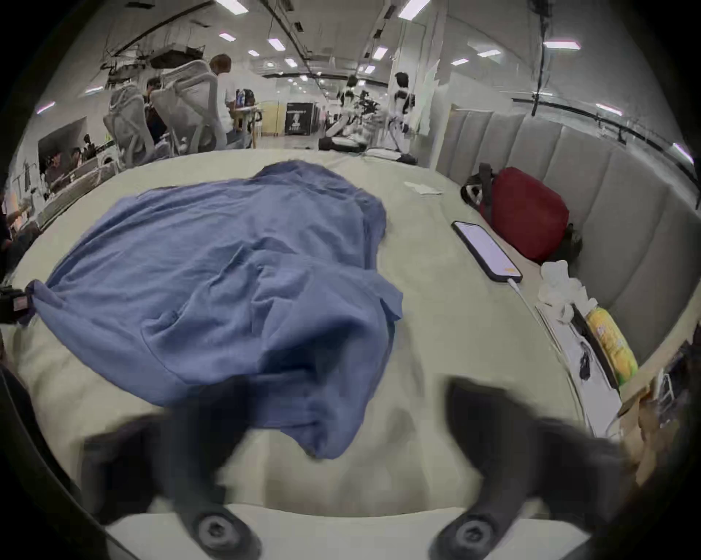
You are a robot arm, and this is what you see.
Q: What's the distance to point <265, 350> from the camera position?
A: 10.7cm
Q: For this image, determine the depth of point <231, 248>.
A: 19.9cm
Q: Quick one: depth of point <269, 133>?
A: 487.8cm
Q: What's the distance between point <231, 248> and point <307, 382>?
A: 16.5cm
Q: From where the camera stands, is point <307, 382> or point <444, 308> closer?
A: point <307, 382>
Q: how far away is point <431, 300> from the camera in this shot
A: 20.3cm
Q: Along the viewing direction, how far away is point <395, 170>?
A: 68.0cm
